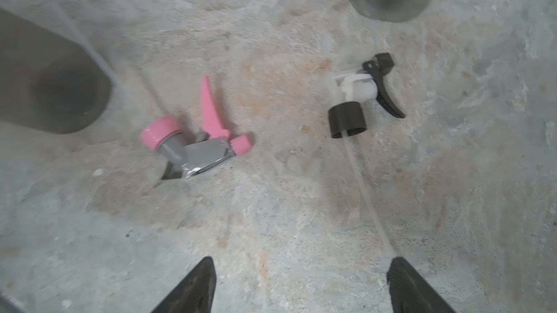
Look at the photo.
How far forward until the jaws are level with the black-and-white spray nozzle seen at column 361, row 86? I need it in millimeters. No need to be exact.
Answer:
141 millimeters
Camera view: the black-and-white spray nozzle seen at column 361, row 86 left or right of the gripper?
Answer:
right
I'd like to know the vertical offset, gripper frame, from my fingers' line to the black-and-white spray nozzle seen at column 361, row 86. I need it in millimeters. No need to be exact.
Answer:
up 32 millimeters
